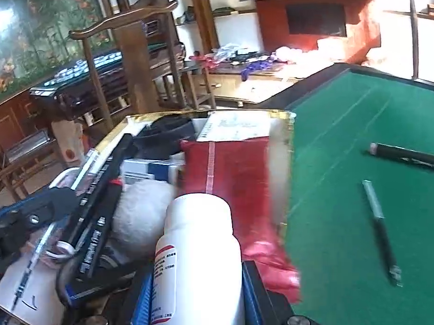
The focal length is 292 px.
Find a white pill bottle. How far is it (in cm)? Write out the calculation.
Location: (199, 265)
Edges: (153, 271), (242, 271)
Size in the image = 242 - 153 = 89 px
Real size: about 3.3 cm
Distance from the camera = focal length * real size / size in the image = 292 * 3.3 / 89 = 10.8 cm
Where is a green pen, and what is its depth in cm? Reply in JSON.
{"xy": [381, 227], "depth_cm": 22.1}
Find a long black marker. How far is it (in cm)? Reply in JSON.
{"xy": [425, 161], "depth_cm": 25.9}
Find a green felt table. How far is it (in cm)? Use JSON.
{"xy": [366, 308], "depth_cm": 17.1}
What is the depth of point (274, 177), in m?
0.246
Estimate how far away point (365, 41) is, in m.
1.675
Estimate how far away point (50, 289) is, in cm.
23.2
